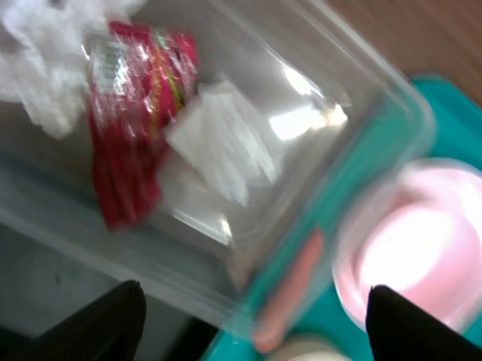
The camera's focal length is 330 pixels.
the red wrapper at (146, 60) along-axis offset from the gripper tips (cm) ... 16.1
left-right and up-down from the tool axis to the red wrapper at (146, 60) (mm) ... 74 to the left; 49 up
